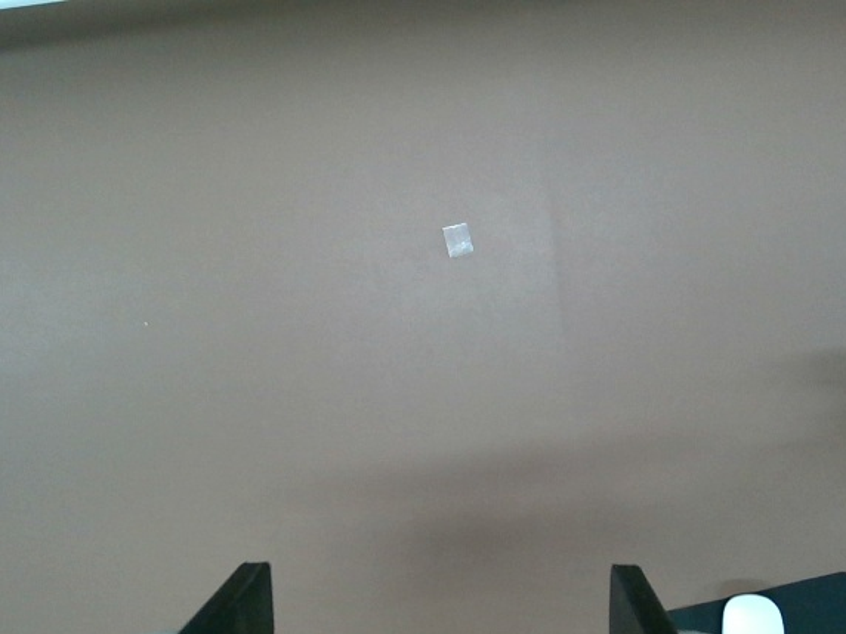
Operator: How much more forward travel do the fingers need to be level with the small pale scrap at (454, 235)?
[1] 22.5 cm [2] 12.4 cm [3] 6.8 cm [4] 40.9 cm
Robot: [4] 40.9 cm
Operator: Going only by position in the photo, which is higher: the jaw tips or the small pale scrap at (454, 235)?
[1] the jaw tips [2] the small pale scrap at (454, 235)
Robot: [2] the small pale scrap at (454, 235)
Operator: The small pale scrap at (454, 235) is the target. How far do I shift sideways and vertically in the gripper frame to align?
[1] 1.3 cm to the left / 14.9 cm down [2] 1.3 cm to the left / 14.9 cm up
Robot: [2] 1.3 cm to the left / 14.9 cm up
